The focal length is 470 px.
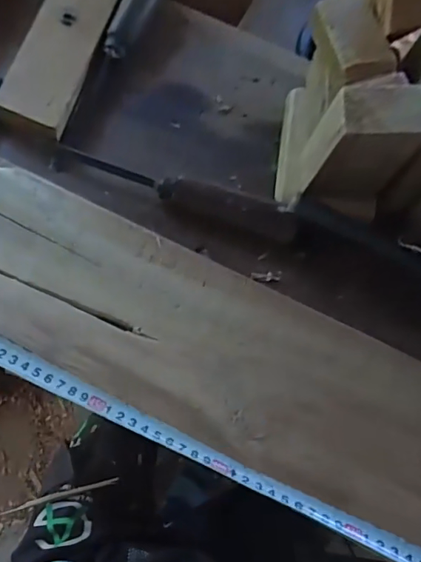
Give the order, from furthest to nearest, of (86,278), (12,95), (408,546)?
(12,95)
(86,278)
(408,546)

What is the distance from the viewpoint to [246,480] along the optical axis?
31.9cm

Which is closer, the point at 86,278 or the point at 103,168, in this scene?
the point at 86,278

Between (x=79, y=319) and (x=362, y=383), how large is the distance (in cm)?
22.6

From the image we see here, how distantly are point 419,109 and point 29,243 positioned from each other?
299mm

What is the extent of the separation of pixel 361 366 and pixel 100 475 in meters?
0.297

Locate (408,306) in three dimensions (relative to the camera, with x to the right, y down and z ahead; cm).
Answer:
(16.2, 3.2, 45.5)

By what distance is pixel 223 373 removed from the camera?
0.370 m

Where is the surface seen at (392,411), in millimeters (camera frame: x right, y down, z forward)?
(137, 105, 386)

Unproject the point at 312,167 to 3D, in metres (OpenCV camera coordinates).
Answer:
(0.076, -0.080, 0.455)

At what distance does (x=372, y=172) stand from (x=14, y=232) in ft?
0.951

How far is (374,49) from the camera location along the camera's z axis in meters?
0.484

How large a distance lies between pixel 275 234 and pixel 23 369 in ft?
0.785

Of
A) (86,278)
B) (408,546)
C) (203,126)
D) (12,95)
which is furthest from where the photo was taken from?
(203,126)

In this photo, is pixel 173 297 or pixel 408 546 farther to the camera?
pixel 173 297

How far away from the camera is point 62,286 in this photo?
0.372 m

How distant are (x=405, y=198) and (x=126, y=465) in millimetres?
381

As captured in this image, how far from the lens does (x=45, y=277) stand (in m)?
0.371

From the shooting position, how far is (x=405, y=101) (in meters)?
0.428

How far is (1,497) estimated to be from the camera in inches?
36.48

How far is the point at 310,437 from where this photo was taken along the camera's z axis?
369 mm

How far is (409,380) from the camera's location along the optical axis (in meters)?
0.400

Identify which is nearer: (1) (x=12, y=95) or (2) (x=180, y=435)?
(2) (x=180, y=435)
